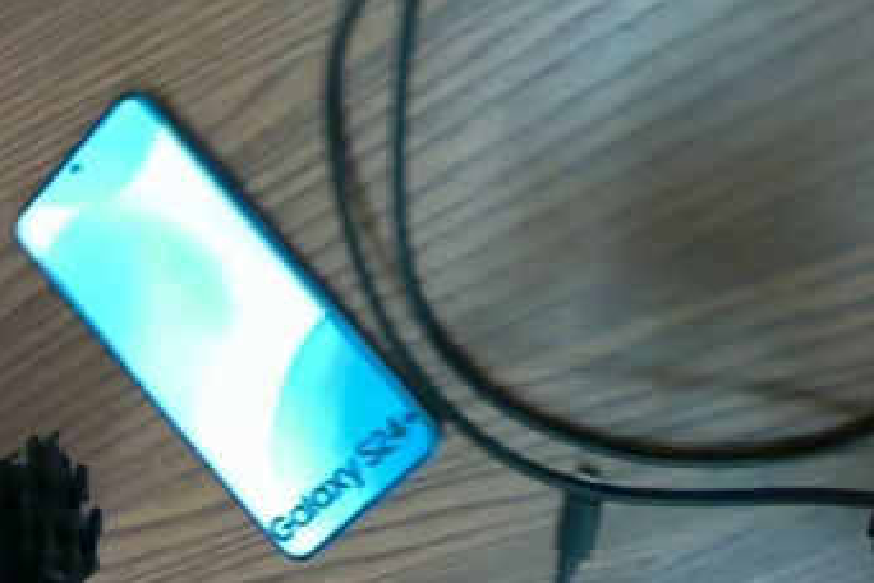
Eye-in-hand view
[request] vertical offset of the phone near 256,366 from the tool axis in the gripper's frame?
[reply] down by 0.097 m
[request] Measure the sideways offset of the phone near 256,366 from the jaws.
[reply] left by 0.082 m
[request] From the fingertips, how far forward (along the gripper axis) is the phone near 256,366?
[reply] 0.154 m
